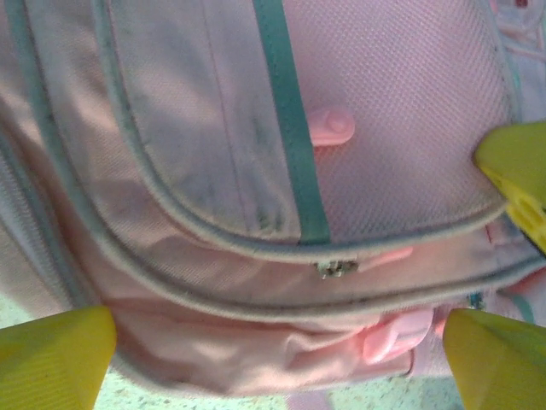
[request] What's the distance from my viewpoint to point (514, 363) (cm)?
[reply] About 6.6 cm.
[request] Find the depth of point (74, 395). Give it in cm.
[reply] About 7.7 cm.
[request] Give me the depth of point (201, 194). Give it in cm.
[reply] About 10.4 cm.
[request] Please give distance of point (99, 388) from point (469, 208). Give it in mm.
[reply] About 136 mm.
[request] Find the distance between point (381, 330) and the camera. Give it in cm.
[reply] About 15.2 cm.
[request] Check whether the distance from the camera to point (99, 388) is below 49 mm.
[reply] No.
